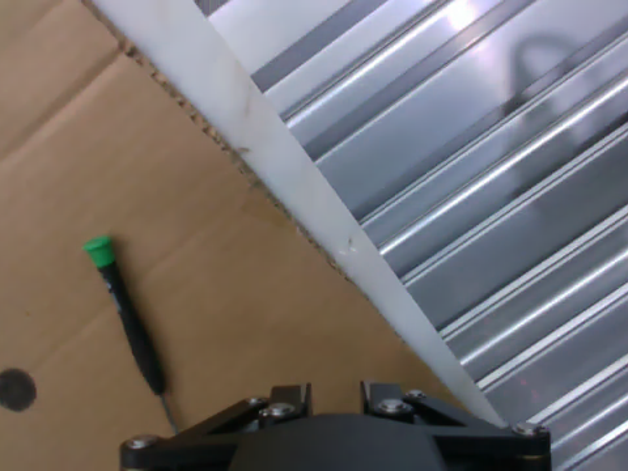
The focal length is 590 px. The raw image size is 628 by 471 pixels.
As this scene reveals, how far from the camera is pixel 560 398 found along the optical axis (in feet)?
1.08

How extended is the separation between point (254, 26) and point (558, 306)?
0.21m

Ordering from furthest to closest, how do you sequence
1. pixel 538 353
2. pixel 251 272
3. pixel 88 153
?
pixel 538 353
pixel 251 272
pixel 88 153

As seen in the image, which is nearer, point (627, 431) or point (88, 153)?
point (88, 153)

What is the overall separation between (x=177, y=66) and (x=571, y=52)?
0.18 metres

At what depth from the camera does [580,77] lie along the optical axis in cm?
28.1

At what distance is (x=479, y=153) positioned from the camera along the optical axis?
0.29m

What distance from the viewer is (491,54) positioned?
275 mm

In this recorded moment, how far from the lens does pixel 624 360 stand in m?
0.33

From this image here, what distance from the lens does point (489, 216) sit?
11.73 inches

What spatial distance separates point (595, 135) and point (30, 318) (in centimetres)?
28.8

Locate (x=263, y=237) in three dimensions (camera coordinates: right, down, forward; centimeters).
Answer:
(-2.4, 0.1, 28.4)

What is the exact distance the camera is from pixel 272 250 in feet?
0.94

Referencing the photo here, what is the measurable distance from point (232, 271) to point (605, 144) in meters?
0.20

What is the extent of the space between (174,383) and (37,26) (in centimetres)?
17.4

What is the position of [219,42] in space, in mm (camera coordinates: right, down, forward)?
(-42, -85, 263)

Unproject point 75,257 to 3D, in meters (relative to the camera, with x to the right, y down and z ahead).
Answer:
(-0.110, 0.010, 0.280)

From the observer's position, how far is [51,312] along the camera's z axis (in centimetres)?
28.7

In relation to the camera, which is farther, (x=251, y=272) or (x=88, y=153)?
(x=251, y=272)

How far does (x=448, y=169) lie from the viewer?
29.0 centimetres

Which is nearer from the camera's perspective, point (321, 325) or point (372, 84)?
point (372, 84)

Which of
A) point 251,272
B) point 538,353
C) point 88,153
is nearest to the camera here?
point 88,153

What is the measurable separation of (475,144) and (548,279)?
85mm
